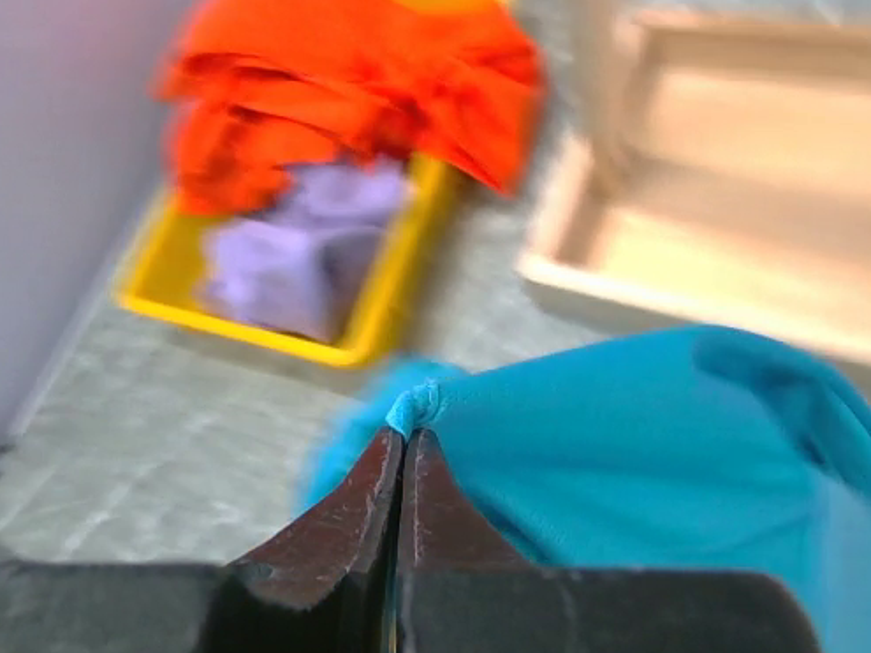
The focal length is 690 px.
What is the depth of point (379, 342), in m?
0.51
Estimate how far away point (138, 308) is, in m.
0.57
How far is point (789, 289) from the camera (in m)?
0.46
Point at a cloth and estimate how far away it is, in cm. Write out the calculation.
Location: (298, 67)
Opposite edges: (163, 96), (540, 65)
Size in the image = sqrt((540 - 163)^2 + (96 - 65)^2) = 378 px
Actual size: about 32.6 cm
Distance = focal length * actual size / size in the image = 690 * 32.6 / 378 = 59.5 cm
